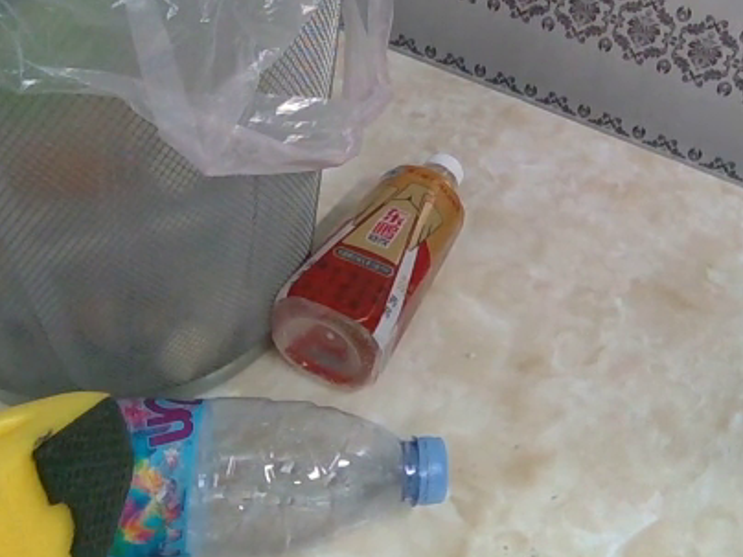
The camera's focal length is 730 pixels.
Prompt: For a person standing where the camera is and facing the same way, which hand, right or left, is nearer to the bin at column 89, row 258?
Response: left

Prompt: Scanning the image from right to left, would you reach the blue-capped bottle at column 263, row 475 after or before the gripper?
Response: after

